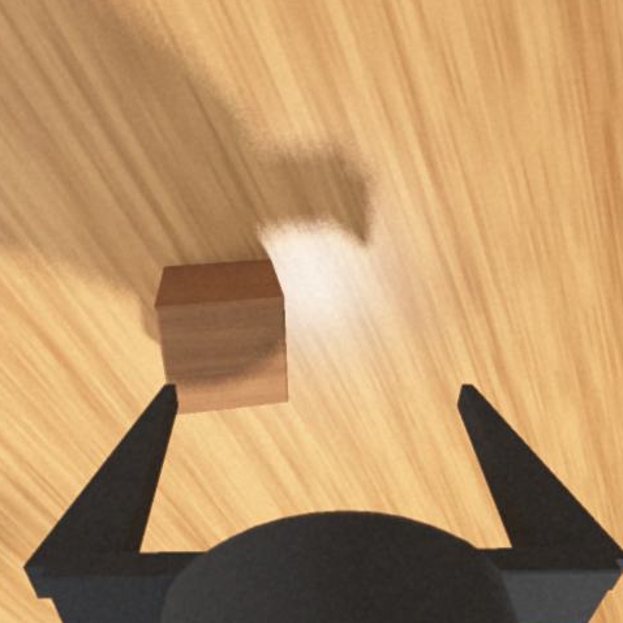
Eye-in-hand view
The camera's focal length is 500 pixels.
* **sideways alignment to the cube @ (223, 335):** 3.4 centimetres left.
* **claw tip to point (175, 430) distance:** 11.4 centimetres.
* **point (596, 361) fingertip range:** 19.3 centimetres.
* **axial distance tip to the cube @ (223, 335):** 2.6 centimetres.
